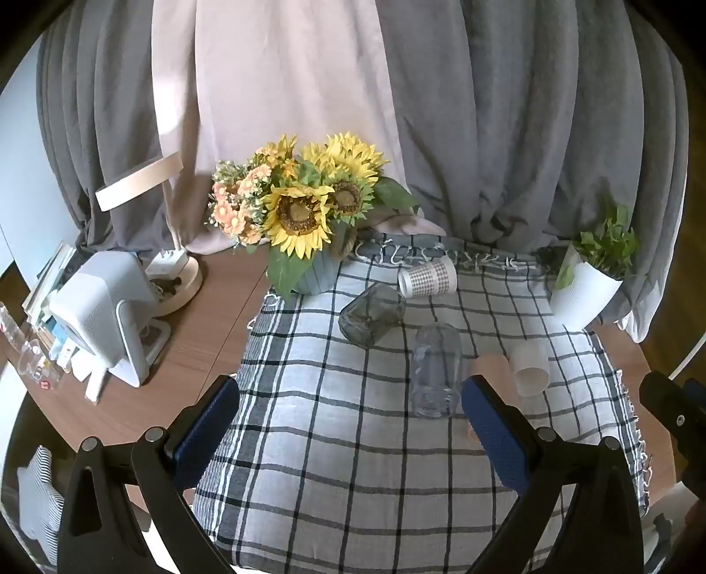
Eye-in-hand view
Question: closer one? the spot at pixel (x=538, y=315) / the spot at pixel (x=353, y=417)
Answer: spot at pixel (x=353, y=417)

Question: Where in the image can you see a pink cup?
Answer: (x=492, y=366)

Question: What distance separates the spot at pixel (x=568, y=292) from the spot at pixel (x=427, y=509) in centimeters? Round it. Digits only.
Answer: 45

